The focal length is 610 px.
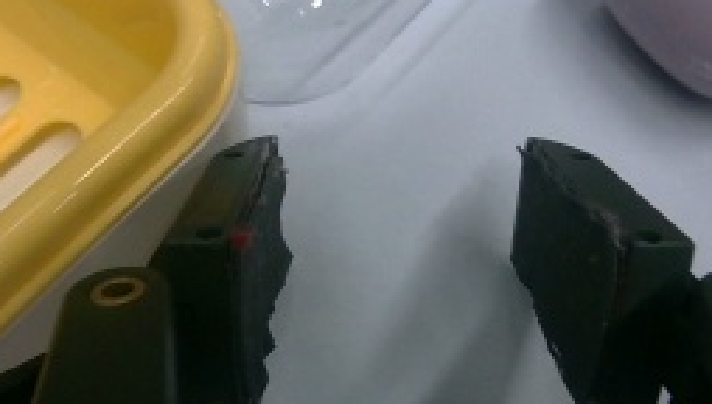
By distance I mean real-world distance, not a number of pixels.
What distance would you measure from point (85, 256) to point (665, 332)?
7.6cm

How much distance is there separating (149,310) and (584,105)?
102 millimetres

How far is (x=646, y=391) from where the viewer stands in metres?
0.074

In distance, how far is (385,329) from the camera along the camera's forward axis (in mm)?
106

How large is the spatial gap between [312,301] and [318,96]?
1.75 inches

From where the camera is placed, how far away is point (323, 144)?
12.2 cm

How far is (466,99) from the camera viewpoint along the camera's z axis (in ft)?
0.424

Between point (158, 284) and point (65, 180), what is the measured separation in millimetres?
25

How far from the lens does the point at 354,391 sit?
3.98 inches

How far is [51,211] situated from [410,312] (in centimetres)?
6.0

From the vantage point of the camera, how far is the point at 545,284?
0.088m

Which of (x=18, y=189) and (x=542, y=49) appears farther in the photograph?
(x=542, y=49)

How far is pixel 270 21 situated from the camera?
137 millimetres

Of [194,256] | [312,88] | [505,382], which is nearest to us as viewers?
[194,256]

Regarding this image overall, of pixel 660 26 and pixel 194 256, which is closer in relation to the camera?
pixel 194 256

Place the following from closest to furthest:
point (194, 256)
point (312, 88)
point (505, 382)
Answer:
1. point (194, 256)
2. point (505, 382)
3. point (312, 88)

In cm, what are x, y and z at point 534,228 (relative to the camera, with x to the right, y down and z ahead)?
(2.6, 0.4, 9.0)

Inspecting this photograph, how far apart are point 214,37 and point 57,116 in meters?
0.046

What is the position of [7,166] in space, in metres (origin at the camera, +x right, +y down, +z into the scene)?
(-0.067, -0.007, 0.114)

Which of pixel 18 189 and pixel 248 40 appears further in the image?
pixel 248 40

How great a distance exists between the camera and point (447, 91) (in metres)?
0.130

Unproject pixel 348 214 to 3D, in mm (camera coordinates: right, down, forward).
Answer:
(-1, 2, 115)

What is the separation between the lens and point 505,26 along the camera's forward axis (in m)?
0.139
